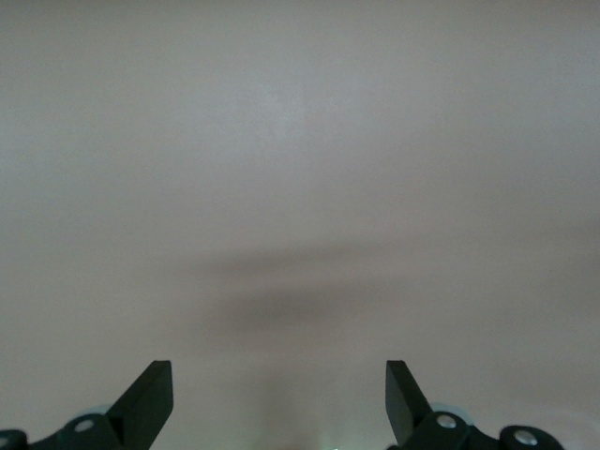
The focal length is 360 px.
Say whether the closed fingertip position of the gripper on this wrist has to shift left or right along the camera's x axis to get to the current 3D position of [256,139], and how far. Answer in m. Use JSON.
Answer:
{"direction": "left", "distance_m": 0.065}

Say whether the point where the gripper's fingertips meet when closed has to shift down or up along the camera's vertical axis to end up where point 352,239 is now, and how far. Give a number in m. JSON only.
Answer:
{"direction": "up", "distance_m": 0.044}

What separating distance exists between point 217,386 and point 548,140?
2.370ft

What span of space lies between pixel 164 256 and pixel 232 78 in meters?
0.317

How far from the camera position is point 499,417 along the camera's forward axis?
68.7 centimetres

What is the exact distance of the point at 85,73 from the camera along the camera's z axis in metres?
0.569

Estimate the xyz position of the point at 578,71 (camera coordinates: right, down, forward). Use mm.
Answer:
(446, -254, 583)

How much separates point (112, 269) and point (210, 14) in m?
0.448

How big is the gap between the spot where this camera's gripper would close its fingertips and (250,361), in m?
0.534

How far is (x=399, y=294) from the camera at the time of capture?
25.34 inches

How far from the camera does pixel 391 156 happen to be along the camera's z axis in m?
0.602

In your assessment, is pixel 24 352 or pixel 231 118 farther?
pixel 24 352

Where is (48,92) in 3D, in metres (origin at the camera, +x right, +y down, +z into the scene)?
(-0.405, -0.218, 0.573)

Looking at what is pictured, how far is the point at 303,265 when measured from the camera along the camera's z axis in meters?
0.632

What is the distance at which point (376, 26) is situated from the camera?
1.855 ft

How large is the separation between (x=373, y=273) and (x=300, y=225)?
0.504 ft

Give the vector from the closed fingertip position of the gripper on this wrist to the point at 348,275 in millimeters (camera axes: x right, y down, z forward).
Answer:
(90, 18, 472)

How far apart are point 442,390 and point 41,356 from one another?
0.738 m

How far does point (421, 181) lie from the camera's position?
2.001 ft

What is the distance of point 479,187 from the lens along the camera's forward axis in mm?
614

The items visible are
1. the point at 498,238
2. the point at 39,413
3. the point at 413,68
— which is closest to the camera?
the point at 413,68

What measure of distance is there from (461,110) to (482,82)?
5.4 cm

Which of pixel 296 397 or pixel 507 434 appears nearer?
pixel 507 434

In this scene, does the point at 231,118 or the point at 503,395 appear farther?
the point at 503,395

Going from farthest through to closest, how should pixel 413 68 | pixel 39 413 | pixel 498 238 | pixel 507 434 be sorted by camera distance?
pixel 39 413, pixel 498 238, pixel 413 68, pixel 507 434

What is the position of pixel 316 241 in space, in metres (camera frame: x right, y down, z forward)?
(0.023, 0.021, 0.625)

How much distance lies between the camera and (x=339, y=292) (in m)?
0.641
